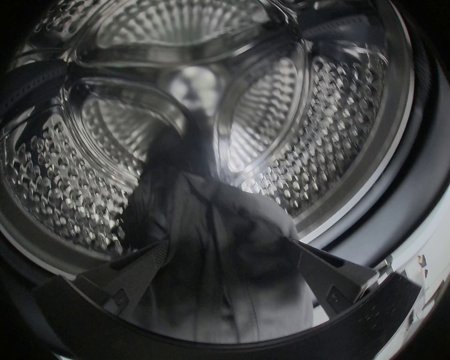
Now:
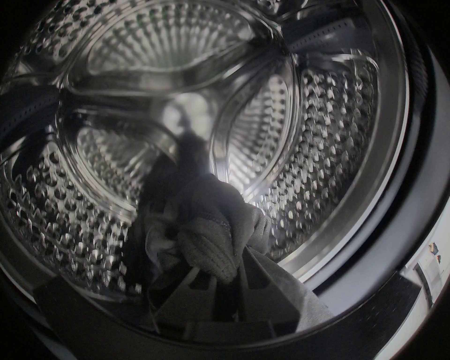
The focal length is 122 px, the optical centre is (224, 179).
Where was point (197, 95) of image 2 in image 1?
[206, 69]
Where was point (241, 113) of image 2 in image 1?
[247, 92]
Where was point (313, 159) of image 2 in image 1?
[316, 143]
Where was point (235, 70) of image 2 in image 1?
[246, 50]
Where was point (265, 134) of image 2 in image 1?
[271, 116]
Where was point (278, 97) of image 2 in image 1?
[287, 80]
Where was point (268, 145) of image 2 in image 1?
[272, 126]
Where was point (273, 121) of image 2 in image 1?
[280, 103]
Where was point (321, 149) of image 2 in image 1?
[325, 134]
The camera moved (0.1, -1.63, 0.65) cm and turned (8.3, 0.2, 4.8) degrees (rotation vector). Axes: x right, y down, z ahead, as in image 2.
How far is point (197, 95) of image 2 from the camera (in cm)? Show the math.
Match in image 1: (206, 69)
Lens distortion: too large to triangulate
Depth by eye ≈ 16.4 cm
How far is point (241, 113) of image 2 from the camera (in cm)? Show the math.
Match in image 1: (247, 92)
Lens distortion: too large to triangulate
Depth by eye ≈ 21.4 cm
